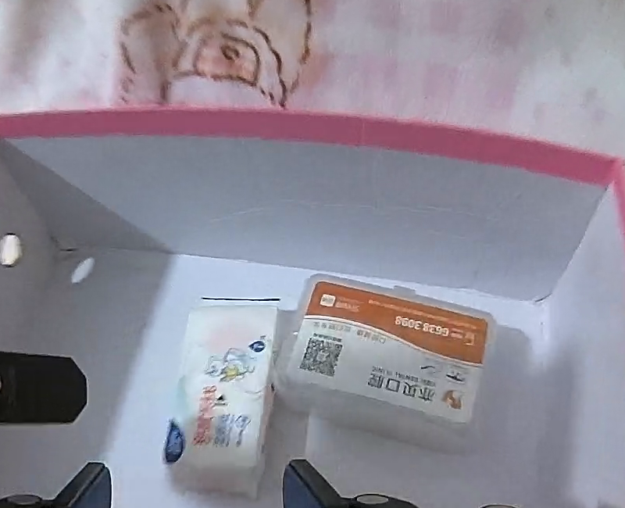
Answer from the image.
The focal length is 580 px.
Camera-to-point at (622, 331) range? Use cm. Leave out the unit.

17.7

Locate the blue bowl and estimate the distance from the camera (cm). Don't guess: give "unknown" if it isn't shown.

unknown

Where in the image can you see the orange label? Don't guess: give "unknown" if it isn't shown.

(406, 319)

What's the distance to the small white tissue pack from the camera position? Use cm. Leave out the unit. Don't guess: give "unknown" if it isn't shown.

23.7

